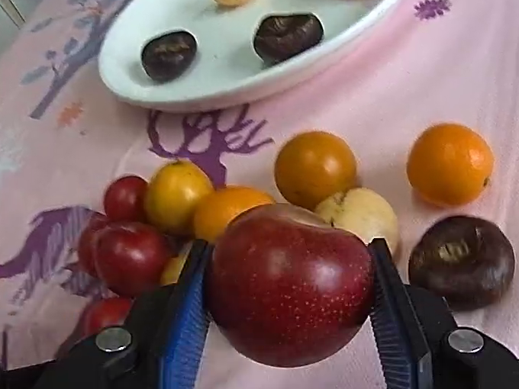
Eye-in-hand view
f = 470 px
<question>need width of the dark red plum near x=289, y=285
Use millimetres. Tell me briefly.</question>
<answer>39 millimeters wide.</answer>
